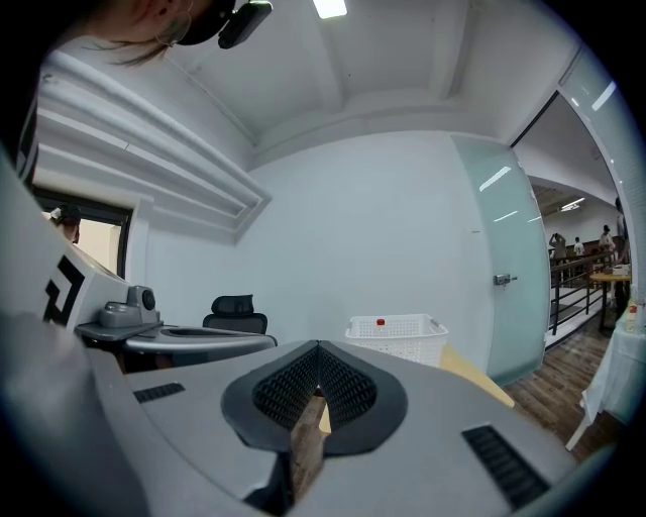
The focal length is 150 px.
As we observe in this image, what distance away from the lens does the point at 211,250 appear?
1.285 meters

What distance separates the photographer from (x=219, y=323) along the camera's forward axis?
0.956 m

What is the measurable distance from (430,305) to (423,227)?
617 mm

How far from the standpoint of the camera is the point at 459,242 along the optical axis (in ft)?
3.215

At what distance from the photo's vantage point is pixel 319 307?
127.4 centimetres

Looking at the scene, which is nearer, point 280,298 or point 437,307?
point 437,307

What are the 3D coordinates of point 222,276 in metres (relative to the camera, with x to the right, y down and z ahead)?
(-1.000, 0.125, 1.391)

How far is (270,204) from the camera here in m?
1.463

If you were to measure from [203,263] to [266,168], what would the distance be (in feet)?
3.972

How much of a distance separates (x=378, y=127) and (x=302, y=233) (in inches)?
59.11

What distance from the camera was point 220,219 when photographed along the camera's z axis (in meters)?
1.389

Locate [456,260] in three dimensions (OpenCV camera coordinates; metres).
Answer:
(1.078, -0.031, 0.984)

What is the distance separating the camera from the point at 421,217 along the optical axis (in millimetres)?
1076

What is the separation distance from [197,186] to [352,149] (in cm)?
146.3

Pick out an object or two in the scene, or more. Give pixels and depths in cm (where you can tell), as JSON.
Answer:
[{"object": "white slatted basket", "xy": [396, 333]}, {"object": "black office chair", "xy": [238, 309], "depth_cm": 100.6}, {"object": "glass door", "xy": [504, 282]}, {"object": "yellow table", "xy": [475, 375]}]

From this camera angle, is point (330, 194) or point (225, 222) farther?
point (225, 222)

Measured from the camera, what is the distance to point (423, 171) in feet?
3.522

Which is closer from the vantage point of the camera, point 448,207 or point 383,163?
point 448,207
